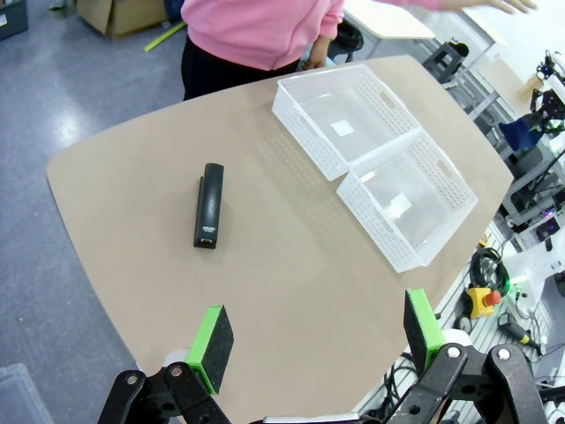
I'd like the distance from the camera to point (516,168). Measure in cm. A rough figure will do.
228 centimetres

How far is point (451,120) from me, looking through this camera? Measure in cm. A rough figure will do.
91 centimetres

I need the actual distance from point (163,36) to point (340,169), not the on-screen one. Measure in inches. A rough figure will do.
79 inches

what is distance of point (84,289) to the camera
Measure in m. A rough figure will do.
1.12 metres

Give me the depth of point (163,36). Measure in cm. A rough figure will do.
190 centimetres

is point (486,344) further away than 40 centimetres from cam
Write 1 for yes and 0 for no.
1

